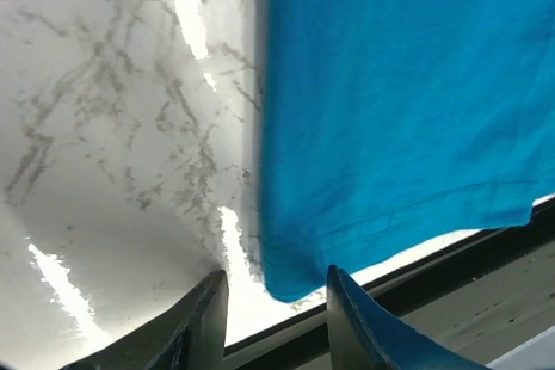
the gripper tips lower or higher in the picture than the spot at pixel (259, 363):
higher
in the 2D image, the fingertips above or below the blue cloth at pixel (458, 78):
below
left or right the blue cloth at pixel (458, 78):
right
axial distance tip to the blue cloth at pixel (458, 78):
0.042 meters
